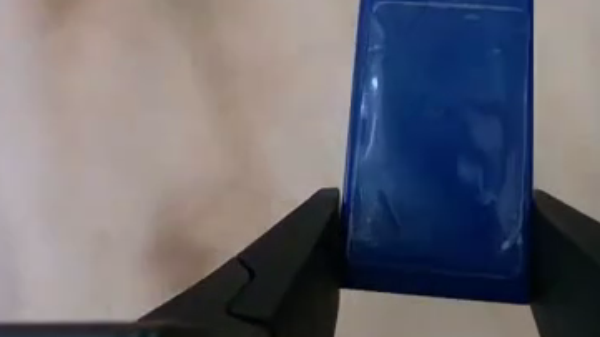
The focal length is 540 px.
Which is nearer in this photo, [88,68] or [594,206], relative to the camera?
[594,206]

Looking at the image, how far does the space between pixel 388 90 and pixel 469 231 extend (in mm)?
30

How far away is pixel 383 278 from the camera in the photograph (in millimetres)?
96

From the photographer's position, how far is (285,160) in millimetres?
159

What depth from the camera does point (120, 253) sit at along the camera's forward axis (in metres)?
0.17

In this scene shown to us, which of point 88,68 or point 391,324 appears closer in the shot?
point 391,324

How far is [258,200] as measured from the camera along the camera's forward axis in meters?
0.16

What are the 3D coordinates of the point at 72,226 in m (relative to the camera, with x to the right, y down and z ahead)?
(-0.066, 0.017, 0.171)

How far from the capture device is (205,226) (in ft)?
0.53

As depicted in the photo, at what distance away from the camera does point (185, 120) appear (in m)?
0.17

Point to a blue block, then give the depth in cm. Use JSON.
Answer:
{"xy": [444, 140], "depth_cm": 9.7}

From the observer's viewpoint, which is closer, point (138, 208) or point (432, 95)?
point (432, 95)

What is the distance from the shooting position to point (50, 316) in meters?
0.17

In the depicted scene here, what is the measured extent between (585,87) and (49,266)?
6.42 inches

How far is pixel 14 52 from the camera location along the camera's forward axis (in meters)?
0.19

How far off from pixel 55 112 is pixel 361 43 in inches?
4.56

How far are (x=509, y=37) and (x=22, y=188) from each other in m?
0.15

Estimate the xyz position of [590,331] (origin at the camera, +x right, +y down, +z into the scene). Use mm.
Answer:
(42, 24, 73)
